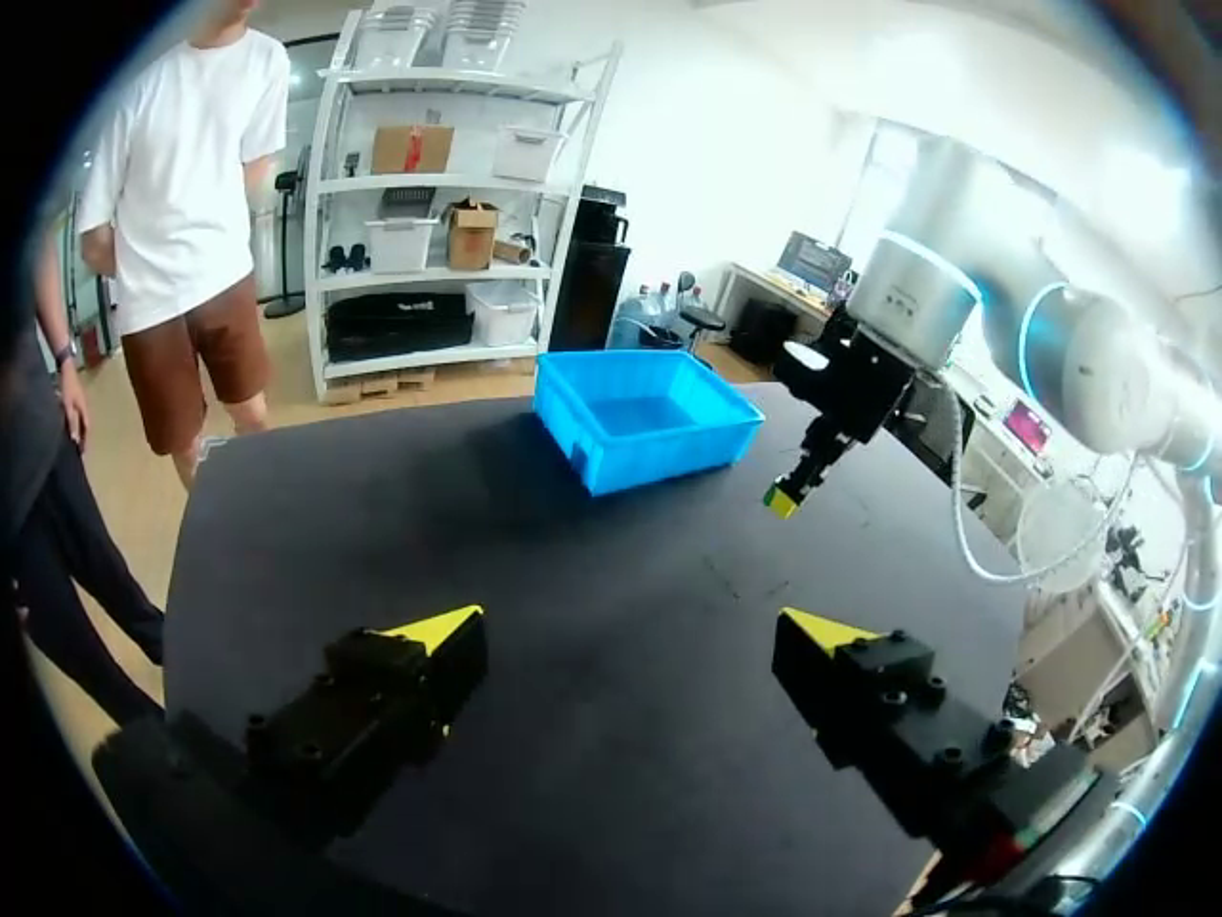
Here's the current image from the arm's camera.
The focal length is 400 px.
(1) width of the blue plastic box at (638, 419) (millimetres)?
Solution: My estimate is 256 millimetres.
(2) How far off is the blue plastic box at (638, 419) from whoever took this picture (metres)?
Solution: Depth: 0.508 metres.
